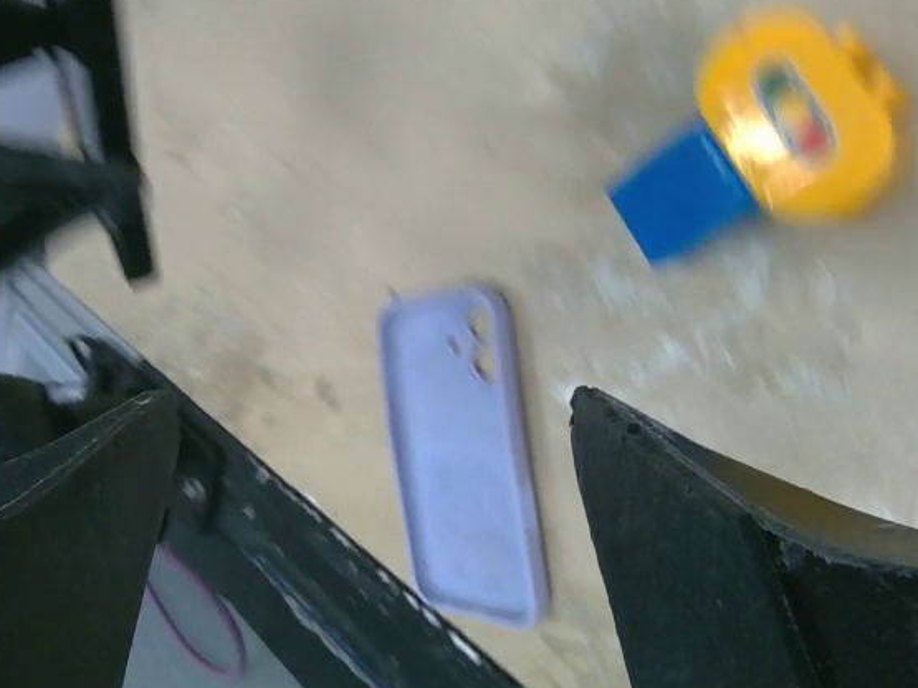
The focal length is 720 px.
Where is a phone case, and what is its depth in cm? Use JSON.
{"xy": [447, 343], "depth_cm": 34.0}
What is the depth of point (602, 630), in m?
0.298
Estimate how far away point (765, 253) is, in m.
0.243
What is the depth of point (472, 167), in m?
0.326
